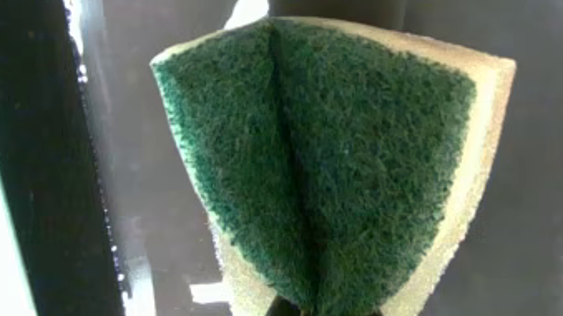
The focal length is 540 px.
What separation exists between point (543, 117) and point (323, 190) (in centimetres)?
10.5

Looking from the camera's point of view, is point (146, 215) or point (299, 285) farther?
point (146, 215)

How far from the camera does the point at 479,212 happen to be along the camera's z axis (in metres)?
0.17

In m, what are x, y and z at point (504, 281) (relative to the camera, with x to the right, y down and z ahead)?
(0.077, 0.043, 0.185)

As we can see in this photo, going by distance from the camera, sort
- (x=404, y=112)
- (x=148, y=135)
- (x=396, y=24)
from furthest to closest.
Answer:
1. (x=148, y=135)
2. (x=396, y=24)
3. (x=404, y=112)

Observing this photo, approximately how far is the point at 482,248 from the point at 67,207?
0.13m

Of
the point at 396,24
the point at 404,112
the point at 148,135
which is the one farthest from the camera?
the point at 148,135

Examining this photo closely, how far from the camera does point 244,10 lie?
0.518 ft

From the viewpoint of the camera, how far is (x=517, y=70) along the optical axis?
156 millimetres

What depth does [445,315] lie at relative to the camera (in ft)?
0.63

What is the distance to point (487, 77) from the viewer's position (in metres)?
0.08

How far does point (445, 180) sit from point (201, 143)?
0.130 ft

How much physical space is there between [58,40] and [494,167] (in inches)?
5.45

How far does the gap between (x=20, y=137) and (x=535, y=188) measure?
0.504 feet

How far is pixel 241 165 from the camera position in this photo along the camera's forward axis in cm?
9.0

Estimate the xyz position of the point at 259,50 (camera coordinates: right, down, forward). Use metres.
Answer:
(-0.004, -0.019, 0.092)

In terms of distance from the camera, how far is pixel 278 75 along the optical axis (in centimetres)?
9.3

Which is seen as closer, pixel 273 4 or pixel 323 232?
pixel 323 232

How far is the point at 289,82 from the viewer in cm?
9.2

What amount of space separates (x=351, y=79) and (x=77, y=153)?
11.4 centimetres

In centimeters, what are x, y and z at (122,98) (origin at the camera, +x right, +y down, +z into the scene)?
(-5.0, -1.9, 17.2)

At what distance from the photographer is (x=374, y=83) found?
8.4cm

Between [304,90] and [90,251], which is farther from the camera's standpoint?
[90,251]
